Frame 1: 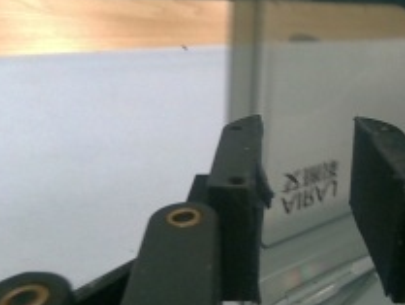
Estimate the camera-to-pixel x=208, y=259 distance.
6.3 centimetres
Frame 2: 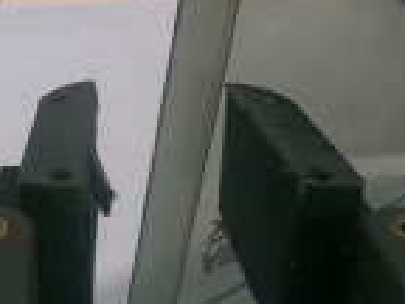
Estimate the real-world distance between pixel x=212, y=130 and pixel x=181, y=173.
1.1 centimetres
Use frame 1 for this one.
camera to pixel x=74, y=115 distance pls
22.1 centimetres
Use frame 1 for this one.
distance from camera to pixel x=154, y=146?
21.9 centimetres
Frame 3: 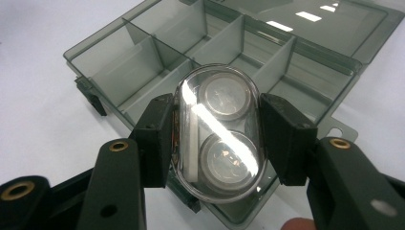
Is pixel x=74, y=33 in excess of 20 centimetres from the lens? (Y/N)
Y
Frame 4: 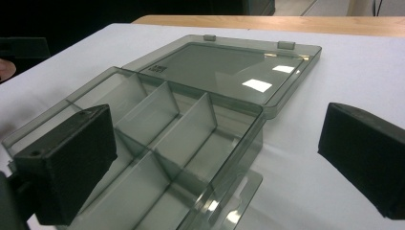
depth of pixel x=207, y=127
18.1 centimetres
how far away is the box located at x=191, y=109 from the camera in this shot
15.7 centimetres
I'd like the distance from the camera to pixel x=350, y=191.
12.9 centimetres
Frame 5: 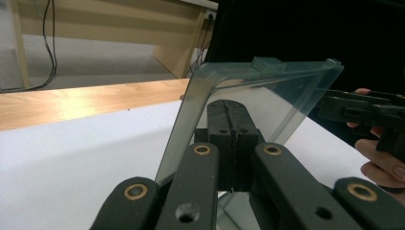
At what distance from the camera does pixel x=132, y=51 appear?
208.7 centimetres
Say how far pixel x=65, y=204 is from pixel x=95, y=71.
162.9 centimetres
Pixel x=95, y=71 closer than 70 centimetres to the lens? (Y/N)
N
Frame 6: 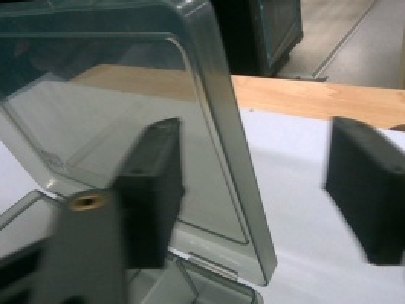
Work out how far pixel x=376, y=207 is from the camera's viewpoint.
7.6 centimetres
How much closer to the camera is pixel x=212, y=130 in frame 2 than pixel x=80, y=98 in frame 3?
8.9 centimetres
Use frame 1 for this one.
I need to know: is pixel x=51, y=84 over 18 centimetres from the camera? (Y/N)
Y
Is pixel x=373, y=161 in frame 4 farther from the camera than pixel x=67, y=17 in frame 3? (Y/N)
N
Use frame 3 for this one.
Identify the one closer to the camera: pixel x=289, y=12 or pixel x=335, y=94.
pixel x=335, y=94
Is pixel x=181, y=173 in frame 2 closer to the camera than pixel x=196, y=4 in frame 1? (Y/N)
Y
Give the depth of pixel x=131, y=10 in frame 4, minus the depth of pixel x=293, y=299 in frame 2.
87.2 centimetres
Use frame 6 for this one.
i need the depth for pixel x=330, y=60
177.0 centimetres
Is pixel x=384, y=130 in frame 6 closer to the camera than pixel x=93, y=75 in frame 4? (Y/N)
Y
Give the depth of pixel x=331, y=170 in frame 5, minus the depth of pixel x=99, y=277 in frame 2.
16.4 centimetres
